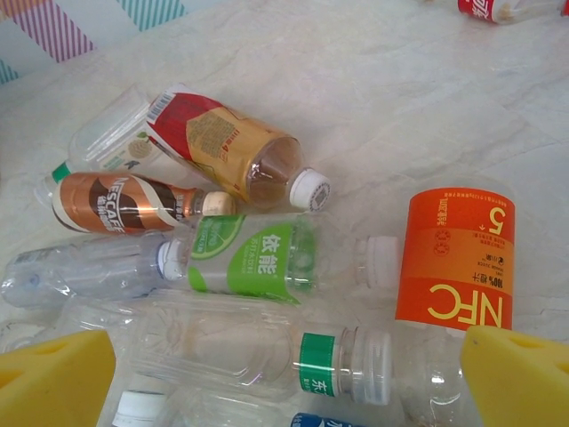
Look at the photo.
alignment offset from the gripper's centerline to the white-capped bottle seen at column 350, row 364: Right 36 mm, down 84 mm.
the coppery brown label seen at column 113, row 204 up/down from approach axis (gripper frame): Down 50 mm.
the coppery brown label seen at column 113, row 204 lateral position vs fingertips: Left 145 mm.
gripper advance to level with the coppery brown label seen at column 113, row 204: 202 mm.
